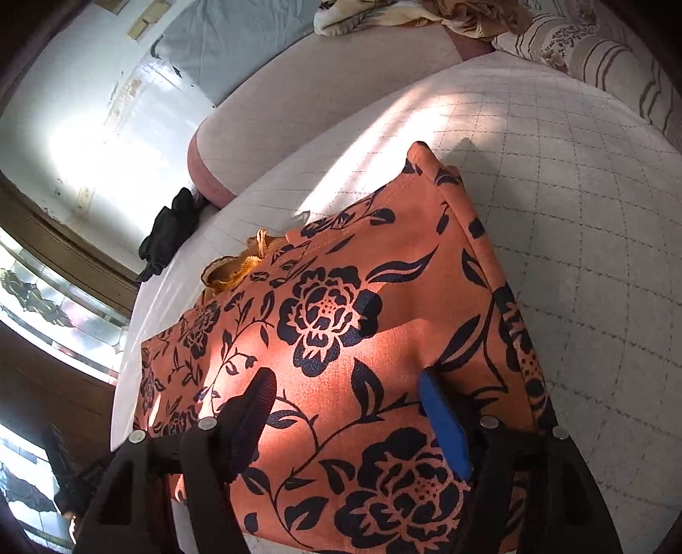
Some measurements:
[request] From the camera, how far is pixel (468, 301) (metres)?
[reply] Maybe 0.112 metres.
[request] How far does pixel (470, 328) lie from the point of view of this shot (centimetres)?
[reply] Pixel (470, 328) sits about 10.6 centimetres away.
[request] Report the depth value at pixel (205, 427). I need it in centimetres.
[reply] It's about 7.0 centimetres away.
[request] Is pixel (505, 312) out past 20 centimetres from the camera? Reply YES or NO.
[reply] NO
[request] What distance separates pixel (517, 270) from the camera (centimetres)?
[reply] I'd say 12.7 centimetres.
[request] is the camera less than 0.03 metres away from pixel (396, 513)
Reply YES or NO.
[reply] NO
